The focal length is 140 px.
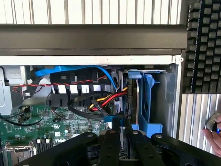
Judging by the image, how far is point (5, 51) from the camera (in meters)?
0.157

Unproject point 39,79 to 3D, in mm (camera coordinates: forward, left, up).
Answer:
(213, 111, 8)

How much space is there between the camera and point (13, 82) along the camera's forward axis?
0.233 meters

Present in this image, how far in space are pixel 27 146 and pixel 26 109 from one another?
9.8 cm

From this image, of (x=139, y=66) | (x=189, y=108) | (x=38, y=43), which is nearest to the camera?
(x=38, y=43)

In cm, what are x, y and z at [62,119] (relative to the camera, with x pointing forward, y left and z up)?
(33.1, 11.7, -8.5)

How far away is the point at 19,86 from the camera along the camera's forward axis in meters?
0.171

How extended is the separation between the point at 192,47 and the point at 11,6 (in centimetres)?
42.0

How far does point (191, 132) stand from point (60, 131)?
1.159ft

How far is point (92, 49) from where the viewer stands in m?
0.159

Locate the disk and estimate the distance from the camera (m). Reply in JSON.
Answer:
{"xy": [133, 100], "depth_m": 0.188}

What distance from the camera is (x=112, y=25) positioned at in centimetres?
16.1

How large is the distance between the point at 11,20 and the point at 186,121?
0.507 meters

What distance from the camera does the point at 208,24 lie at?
11.44 inches

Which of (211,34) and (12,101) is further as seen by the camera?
(211,34)

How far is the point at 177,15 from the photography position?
0.324m

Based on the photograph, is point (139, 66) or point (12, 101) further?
point (12, 101)

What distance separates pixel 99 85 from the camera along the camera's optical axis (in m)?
0.236
